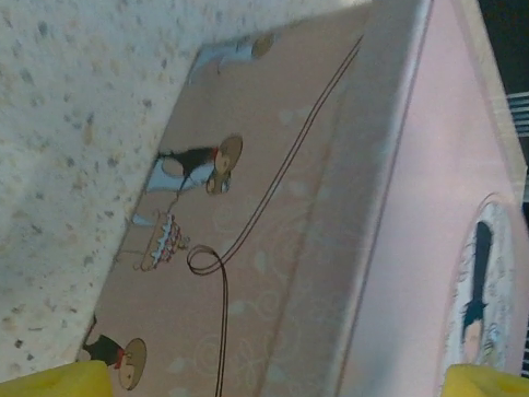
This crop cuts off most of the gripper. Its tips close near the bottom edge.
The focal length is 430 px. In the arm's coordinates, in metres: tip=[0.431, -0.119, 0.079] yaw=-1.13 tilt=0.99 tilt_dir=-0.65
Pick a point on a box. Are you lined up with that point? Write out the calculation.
Box: pixel (327, 249)
Where the gripper would land if lowered straight down: (275, 384)
Error right in the image ~ 0.010 m
Error up in the image ~ 0.030 m
Image right, in the arm's axes = (cos(yaw), sin(yaw)) = (cos(-1.13), sin(-1.13)) = (0.427, -0.904)
Image up, in the arm's axes = (-sin(yaw), cos(yaw)) = (0.904, 0.427)
Move = error right * image right + error up * image up = 0.010 * (0.427, -0.904) + 0.030 * (0.904, 0.427) = (0.031, 0.004) m
Target = tip + move = (0.431, -0.119) + (0.031, 0.004) = (0.462, -0.115) m
Length of the move = sqrt(0.031**2 + 0.004**2) = 0.031 m
Lined up (within 0.02 m)? 0.031 >= 0.02, so no
